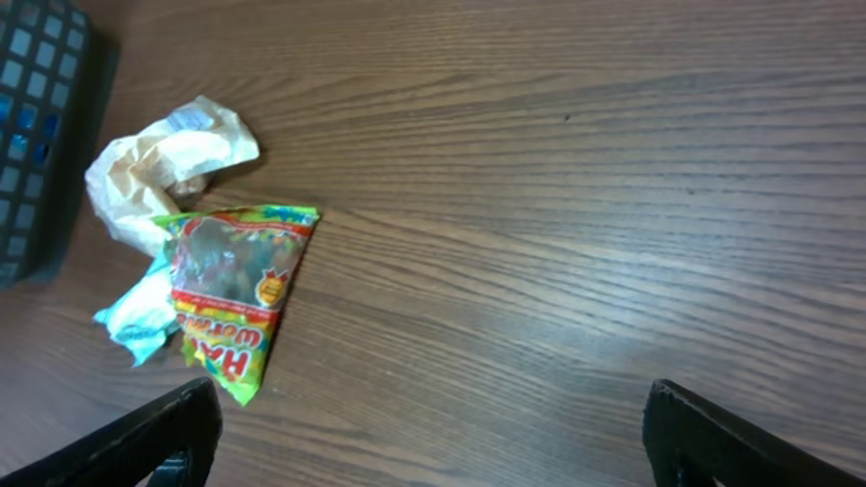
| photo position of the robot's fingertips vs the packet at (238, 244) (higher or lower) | lower |
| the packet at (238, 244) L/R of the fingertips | left |
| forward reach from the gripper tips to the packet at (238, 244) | 0.255 m |
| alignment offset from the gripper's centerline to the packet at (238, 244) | left 0.159 m, down 0.081 m |
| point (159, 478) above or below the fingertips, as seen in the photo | below |
